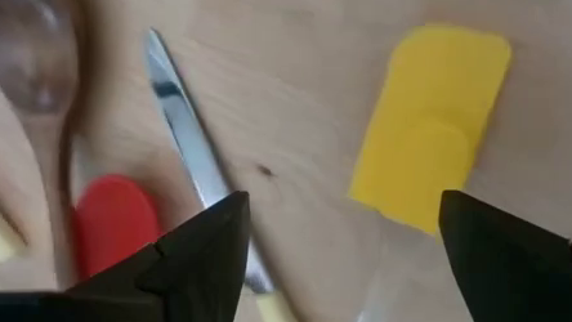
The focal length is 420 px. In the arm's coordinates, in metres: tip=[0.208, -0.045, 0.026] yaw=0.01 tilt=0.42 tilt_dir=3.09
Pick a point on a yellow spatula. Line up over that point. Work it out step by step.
Yellow spatula: pixel (430, 125)
Spot straight below the gripper: (369, 172)
Offset right in the image ≈ 0.016 m
Offset up in the image ≈ 0.017 m
Image right, in the arm's axes = (cos(yaw), sin(yaw)) = (cos(0.01), sin(0.01)) = (1.000, 0.010)
Image up, in the arm's axes = (-sin(yaw), cos(yaw)) = (-0.010, 1.000)
Move = offset right × image right + offset up × image up = 0.016 × (1.000, 0.010) + 0.017 × (-0.010, 1.000) = (0.016, 0.017) m
Target = tip + move = (0.208, -0.045) + (0.016, 0.017) = (0.224, -0.028) m
Distance to move = √(0.016² + 0.017²) = 0.023 m
Already lined up (within 0.02 m)? 0.023 ≥ 0.02, so no
